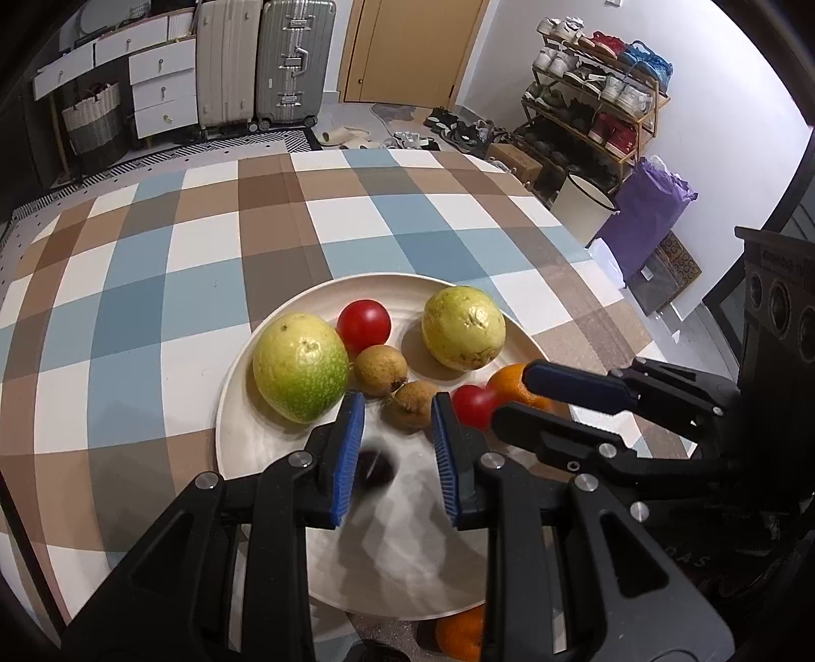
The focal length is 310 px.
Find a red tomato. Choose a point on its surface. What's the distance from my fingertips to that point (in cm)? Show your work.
Where the fingertips would meet: at (398, 400), depth: about 13.1 cm
Red tomato: at (363, 322), depth: about 16.9 cm
Forward = object depth - fingertip depth = 16.9 - 13.1 = 3.8 cm
Right of the fingertips: about -1.9 cm
Down from the fingertips: about -3.3 cm
Total distance = sqrt(forward^2 + right^2 + down^2) = sqrt(3.8^2 + (-1.9)^2 + (-3.3)^2) = 5.4 cm
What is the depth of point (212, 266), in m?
0.206
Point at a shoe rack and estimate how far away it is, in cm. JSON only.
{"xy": [596, 97], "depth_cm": 88.4}
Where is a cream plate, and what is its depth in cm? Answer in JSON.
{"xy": [240, 408], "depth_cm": 13.7}
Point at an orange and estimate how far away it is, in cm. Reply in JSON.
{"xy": [510, 383], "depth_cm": 16.3}
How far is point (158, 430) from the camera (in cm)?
13.0
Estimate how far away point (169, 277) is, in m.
0.190
